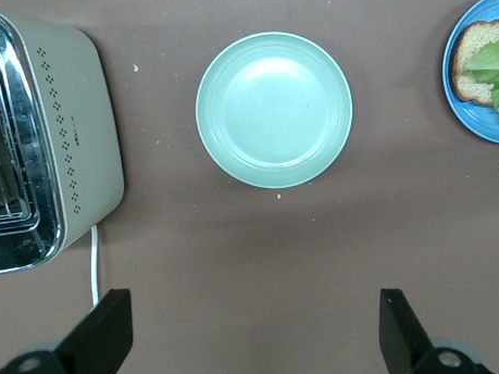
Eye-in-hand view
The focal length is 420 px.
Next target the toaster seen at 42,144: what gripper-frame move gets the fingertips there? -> left 21.1 cm, up 3.8 cm, forward 22.3 cm
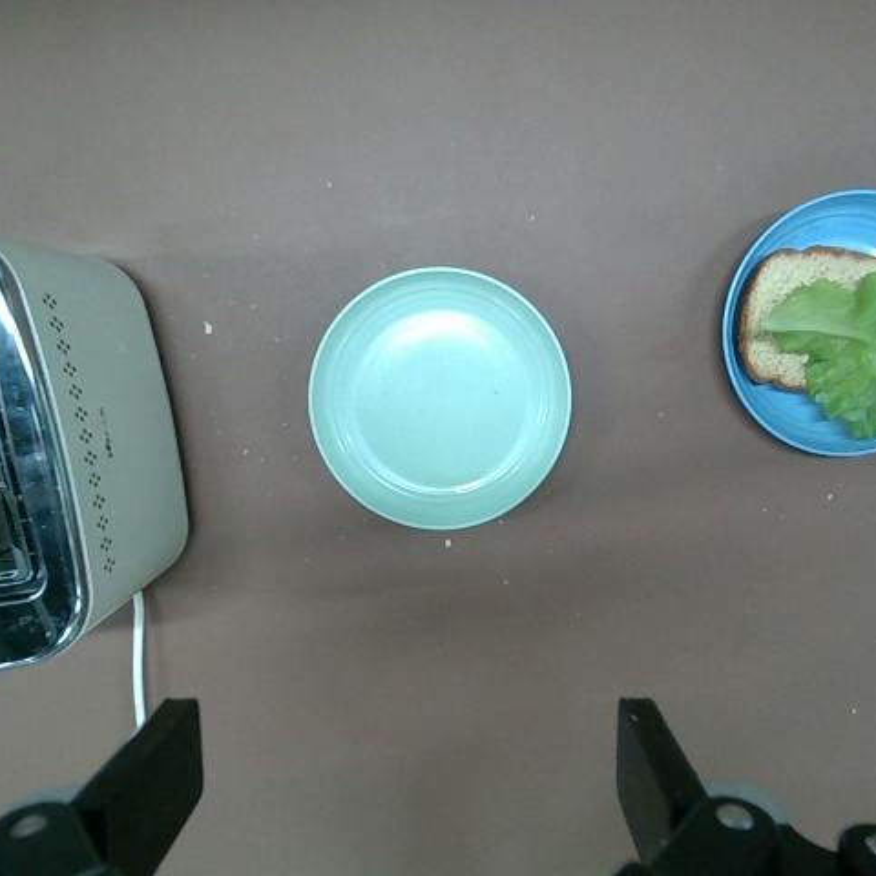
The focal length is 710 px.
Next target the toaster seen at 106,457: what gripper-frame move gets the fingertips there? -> left 20.6 cm, up 3.1 cm, forward 27.4 cm
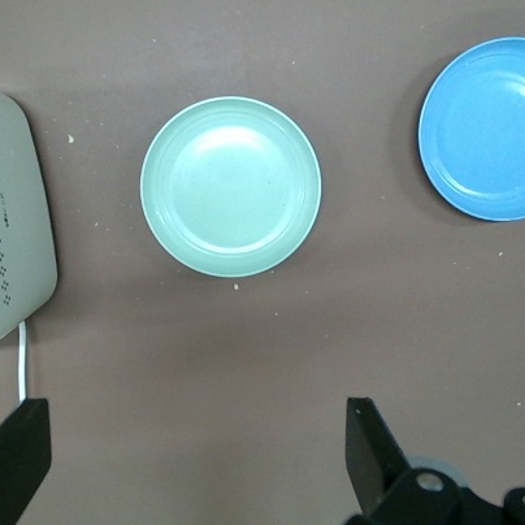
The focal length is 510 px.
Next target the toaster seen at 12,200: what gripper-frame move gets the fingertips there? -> left 19.9 cm, up 5.2 cm, forward 31.8 cm
